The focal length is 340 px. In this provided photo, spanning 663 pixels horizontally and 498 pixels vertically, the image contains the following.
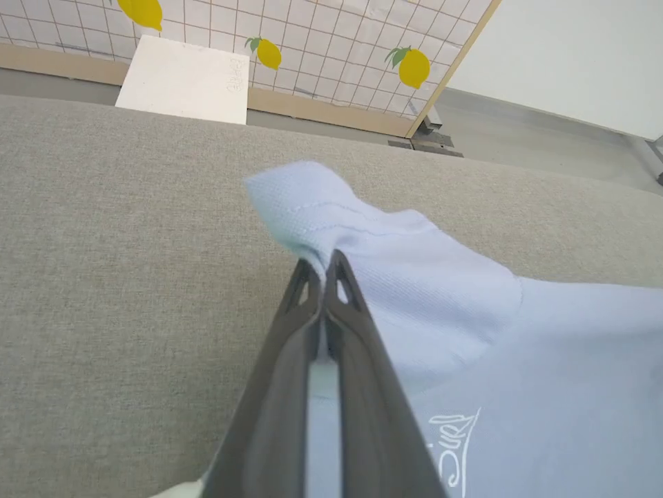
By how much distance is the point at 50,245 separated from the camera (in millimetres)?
198

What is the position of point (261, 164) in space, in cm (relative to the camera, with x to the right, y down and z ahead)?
(-6.1, -7.4, 28.9)

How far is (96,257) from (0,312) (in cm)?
5.6

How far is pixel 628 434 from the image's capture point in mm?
267

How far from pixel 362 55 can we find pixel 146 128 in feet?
2.024

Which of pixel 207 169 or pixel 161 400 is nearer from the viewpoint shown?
pixel 161 400

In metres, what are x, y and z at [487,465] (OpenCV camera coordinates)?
(0.099, 0.138, 0.219)

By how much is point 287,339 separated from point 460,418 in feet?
0.657

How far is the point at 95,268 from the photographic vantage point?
0.654ft

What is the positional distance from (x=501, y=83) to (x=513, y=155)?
0.234 m

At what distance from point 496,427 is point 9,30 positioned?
1.011 m

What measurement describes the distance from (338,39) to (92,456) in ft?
2.594

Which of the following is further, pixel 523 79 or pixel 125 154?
pixel 523 79

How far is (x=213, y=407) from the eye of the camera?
7.24 inches

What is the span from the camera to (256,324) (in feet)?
0.700

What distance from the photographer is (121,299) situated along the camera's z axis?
0.639ft

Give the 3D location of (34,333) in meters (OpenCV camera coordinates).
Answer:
(-0.164, 0.047, 0.173)

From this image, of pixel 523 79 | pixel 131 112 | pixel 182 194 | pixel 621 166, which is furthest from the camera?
pixel 621 166

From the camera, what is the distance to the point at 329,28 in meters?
0.681

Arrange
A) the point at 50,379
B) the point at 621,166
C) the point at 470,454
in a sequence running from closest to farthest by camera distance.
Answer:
1. the point at 50,379
2. the point at 470,454
3. the point at 621,166

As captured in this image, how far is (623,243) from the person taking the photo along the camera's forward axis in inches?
15.92

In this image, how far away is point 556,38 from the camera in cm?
97.0

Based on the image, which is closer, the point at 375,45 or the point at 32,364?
the point at 32,364
